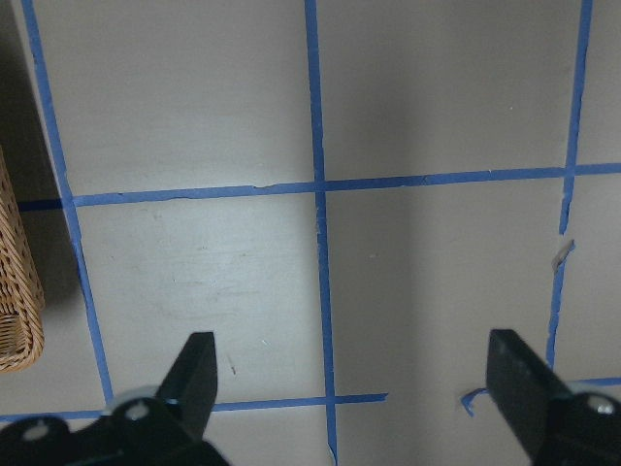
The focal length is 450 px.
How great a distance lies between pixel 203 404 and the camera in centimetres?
12.8

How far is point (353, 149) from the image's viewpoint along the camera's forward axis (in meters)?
0.42

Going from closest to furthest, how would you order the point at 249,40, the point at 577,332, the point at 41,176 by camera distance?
the point at 249,40 < the point at 41,176 < the point at 577,332

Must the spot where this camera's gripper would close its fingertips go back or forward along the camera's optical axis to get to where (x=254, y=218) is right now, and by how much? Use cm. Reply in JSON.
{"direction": "forward", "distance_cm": 28.0}

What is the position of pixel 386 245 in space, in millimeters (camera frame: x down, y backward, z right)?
(14, -450, 68)

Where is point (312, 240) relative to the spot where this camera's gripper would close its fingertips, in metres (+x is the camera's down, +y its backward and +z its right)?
(-0.030, -0.288, -0.017)

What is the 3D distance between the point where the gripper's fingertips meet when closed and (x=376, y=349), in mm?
339

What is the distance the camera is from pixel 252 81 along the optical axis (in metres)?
0.40

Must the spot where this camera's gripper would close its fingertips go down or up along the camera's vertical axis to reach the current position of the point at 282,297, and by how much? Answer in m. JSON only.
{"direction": "down", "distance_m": 0.029}

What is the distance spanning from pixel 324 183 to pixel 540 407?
337mm

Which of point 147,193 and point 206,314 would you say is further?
point 206,314

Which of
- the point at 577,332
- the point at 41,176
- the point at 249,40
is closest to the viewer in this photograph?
the point at 249,40

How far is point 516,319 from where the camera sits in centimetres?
47.8

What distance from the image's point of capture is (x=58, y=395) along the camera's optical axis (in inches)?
19.26

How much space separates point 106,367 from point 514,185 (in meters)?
0.46

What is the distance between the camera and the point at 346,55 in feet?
1.31

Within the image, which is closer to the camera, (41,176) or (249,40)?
(249,40)

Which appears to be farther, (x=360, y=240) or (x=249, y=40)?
(x=360, y=240)

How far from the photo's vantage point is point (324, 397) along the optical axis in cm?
49.8

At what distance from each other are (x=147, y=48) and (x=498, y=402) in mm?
389

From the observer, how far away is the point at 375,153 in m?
0.42

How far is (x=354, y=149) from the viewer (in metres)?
0.42

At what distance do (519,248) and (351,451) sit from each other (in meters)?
0.29

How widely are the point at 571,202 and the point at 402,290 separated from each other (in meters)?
0.19

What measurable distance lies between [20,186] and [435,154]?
1.279 feet

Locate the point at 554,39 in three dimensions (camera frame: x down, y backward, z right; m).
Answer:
(-0.170, -0.400, 0.209)

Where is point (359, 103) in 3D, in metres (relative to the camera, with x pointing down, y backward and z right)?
(-0.116, -0.411, 0.037)
